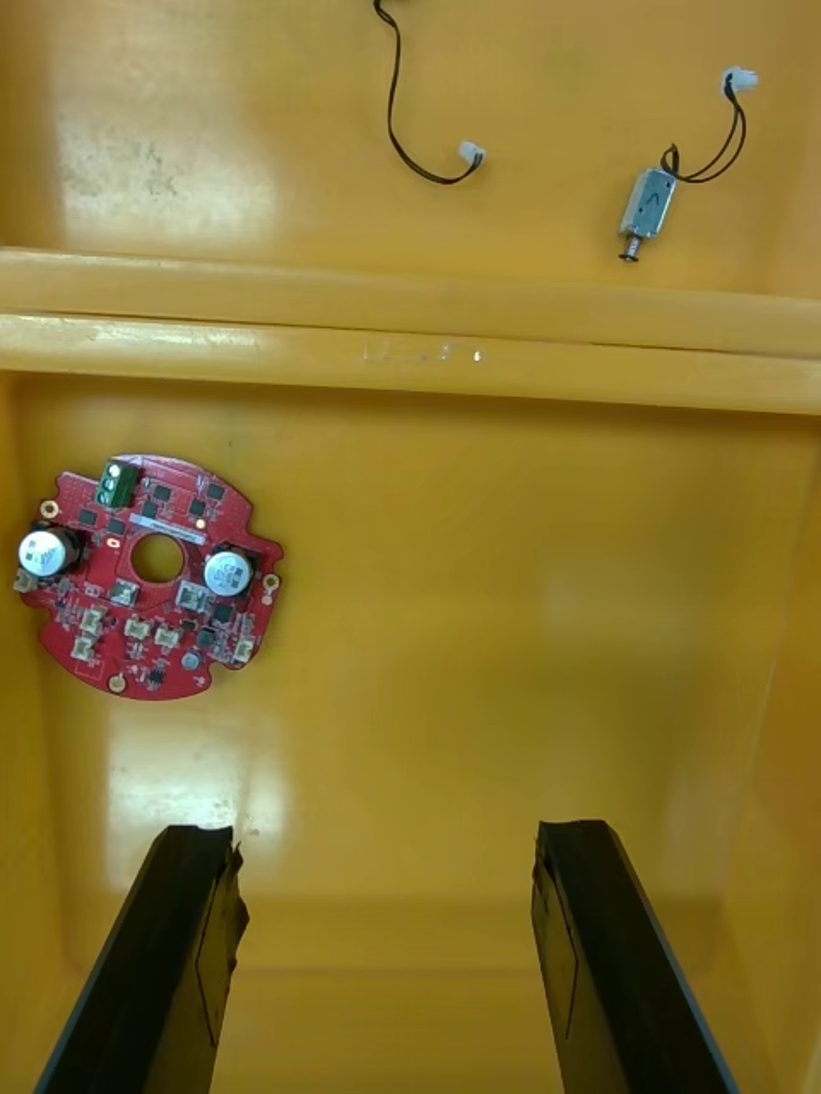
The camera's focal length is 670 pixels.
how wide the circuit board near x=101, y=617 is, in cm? 7.4 centimetres.
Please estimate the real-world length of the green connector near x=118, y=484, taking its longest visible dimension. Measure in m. 0.017 metres.
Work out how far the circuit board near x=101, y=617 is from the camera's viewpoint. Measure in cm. 24.8 centimetres.
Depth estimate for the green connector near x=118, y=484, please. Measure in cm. 23.8 centimetres.
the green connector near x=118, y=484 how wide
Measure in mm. 11 millimetres.
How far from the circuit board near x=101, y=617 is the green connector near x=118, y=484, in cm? 5.1 centimetres.
